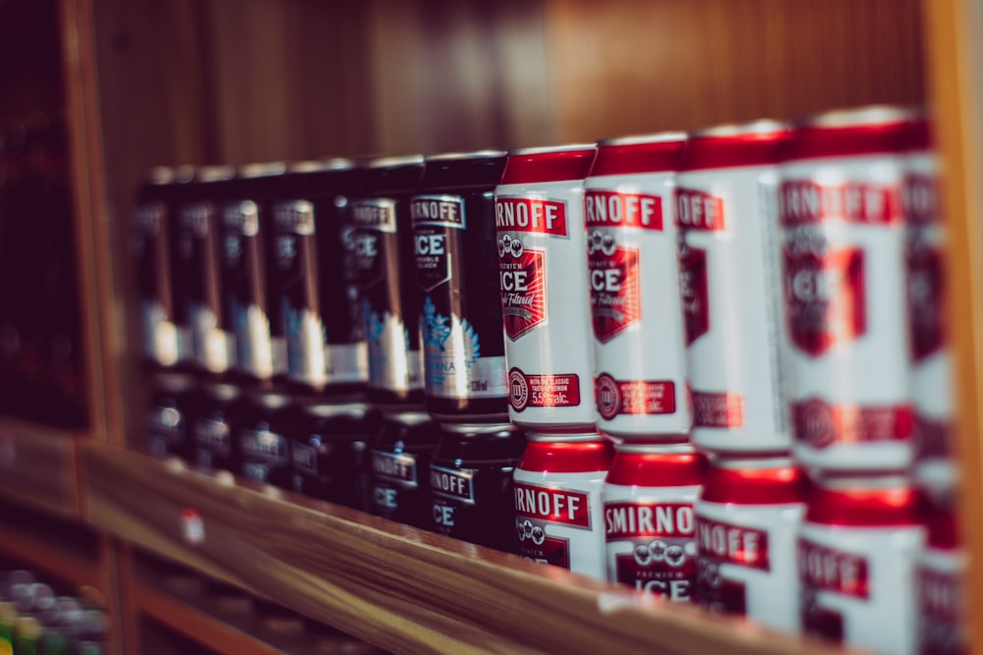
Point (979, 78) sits 53.1 cm from the camera.
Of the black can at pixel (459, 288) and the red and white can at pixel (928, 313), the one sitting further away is the black can.
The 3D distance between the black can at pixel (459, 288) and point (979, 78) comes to 30.1 cm.
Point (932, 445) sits 56.9 cm from the camera.
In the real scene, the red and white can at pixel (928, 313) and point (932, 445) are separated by 4.3 cm, point to point.
